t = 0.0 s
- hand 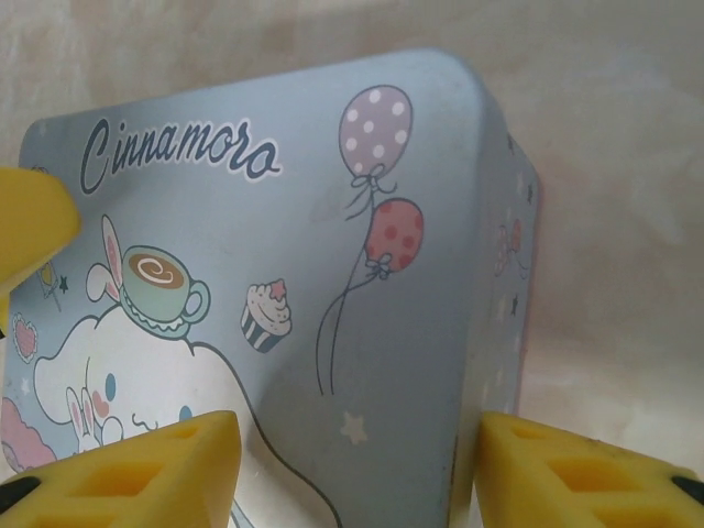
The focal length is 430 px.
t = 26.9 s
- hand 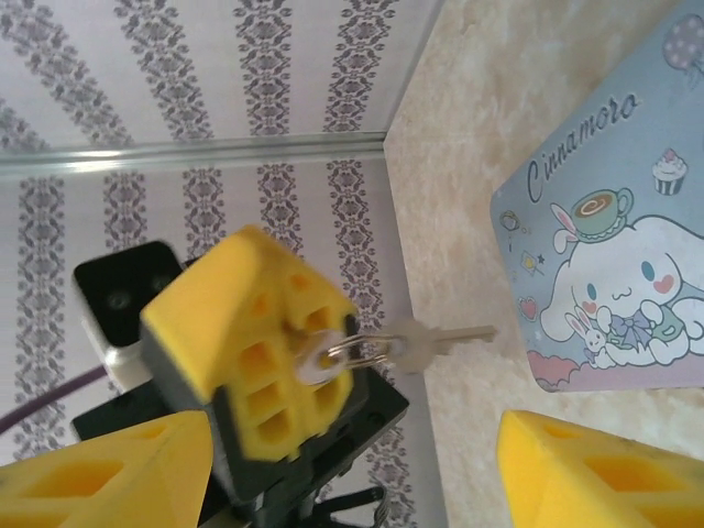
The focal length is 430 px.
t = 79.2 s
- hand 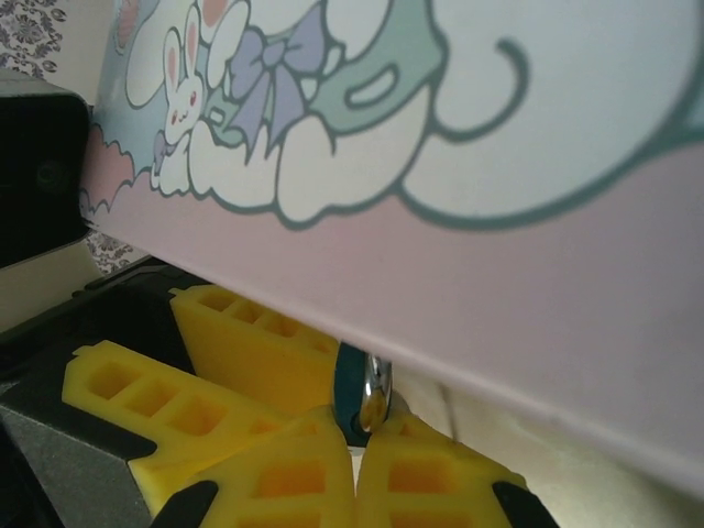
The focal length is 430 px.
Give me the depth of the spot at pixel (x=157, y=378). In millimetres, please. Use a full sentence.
The estimated depth of the spot at pixel (x=157, y=378) from the camera is 98 mm.
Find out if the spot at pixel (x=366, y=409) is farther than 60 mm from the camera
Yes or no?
yes
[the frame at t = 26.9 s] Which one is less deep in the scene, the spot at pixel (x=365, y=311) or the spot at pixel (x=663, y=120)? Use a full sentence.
When the spot at pixel (x=365, y=311) and the spot at pixel (x=663, y=120) are compared by distance to the camera, the closer is the spot at pixel (x=663, y=120).
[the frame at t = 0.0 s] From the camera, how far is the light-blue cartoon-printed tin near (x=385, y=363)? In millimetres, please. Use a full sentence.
In camera coordinates, the light-blue cartoon-printed tin near (x=385, y=363) has a depth of 77 mm.
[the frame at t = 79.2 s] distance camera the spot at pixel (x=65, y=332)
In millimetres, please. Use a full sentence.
The spot at pixel (x=65, y=332) has a depth from the camera of 115 mm.
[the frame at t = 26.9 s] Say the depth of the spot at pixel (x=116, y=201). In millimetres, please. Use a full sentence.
From where the picture was taken, the spot at pixel (x=116, y=201) is about 761 mm away.
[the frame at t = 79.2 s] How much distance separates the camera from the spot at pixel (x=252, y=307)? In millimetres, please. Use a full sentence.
The depth at the spot at pixel (x=252, y=307) is 129 mm.
